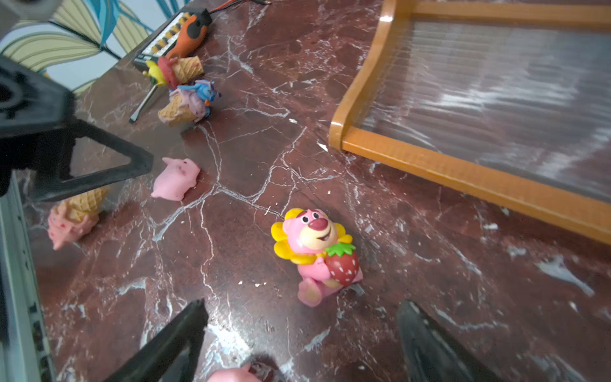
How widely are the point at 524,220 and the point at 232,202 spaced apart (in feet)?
0.76

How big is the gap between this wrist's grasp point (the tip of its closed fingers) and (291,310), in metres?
0.07

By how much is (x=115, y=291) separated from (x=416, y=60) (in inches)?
14.59

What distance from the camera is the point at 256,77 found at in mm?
287

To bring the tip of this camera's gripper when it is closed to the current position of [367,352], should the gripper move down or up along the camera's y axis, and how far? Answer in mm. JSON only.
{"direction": "down", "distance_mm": 49}

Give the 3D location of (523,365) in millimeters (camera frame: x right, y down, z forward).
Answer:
(124, 92, 119)

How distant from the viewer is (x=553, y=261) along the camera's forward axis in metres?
0.13

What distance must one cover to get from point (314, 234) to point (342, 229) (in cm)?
3.4

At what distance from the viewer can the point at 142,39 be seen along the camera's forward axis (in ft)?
1.63

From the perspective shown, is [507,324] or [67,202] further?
[67,202]

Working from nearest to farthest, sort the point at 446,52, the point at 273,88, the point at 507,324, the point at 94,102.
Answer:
1. the point at 507,324
2. the point at 446,52
3. the point at 273,88
4. the point at 94,102

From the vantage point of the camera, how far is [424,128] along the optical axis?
0.19m

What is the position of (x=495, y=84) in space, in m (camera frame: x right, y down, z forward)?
(0.175, -0.087, 0.192)

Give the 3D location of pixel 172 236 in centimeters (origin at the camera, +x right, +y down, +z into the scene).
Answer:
(-12.8, 4.5, 21.4)

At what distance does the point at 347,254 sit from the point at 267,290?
8.0cm

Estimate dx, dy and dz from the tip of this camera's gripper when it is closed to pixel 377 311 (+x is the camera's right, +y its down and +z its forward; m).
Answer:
(0.052, 0.028, 0.051)

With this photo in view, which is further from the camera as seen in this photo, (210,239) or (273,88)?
(273,88)

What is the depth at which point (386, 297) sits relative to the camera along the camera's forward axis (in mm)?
148

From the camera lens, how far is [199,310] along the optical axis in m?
0.09

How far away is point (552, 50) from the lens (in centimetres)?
19.0

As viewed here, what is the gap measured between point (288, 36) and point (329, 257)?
30.4 centimetres

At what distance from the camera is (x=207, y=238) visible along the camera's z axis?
20.4 cm

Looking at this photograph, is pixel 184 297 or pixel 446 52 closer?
pixel 184 297

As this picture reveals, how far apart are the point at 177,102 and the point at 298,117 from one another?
144 mm

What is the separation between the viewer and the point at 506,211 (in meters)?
0.15

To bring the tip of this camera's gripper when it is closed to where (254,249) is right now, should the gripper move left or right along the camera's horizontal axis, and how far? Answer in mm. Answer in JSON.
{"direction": "left", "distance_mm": 41}

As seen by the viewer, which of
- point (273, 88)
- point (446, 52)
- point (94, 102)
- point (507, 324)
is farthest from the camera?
point (94, 102)
